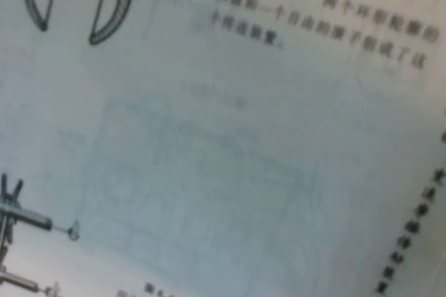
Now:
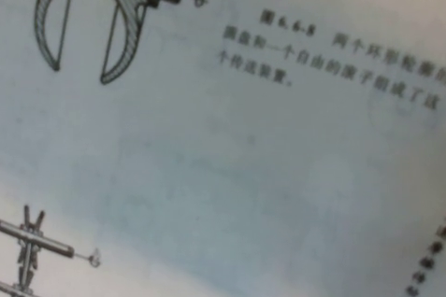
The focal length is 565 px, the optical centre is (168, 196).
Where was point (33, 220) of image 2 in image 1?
[10, 190]
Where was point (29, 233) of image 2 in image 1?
[5, 204]
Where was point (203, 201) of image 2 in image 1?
[189, 168]
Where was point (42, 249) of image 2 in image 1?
[18, 222]
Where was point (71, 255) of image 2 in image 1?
[49, 228]
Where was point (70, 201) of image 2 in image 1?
[50, 171]
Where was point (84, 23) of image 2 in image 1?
out of view
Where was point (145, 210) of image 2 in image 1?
[129, 180]
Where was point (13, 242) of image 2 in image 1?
out of view
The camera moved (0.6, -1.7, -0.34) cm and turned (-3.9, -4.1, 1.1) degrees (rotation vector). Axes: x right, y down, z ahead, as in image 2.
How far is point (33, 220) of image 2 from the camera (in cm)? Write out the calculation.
Match in image 1: (10, 190)
Lens distortion: small
Corrected for the turn = (10, 190) rotated by (3.9, 4.1, -1.1) degrees = (52, 154)
Disparity in y = 154 - 220 = -66 px
Pixels from centre = 154 - 196 = -42 px
Depth = (focal length * move down - pixels from centre * move ahead) / disparity = (565 * (-1.7) - (-42) * (-0.34)) / (-66) = (-960.5 - 14.28) / (-66) = -974.78 / (-66) = 14.8 cm
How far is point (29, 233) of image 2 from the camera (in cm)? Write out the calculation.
Match in image 1: (5, 204)
Lens distortion: small
Corrected for the turn = (5, 204) rotated by (3.9, 4.1, -1.1) degrees = (48, 168)
Disparity in y = 168 - 233 = -65 px
Pixels from centre = 168 - 196 = -28 px
Depth = (focal length * move down - pixels from centre * move ahead) / disparity = (565 * (-1.7) - (-28) * (-0.34)) / (-65) = (-960.5 - 9.52) / (-65) = -970.02 / (-65) = 14.9 cm
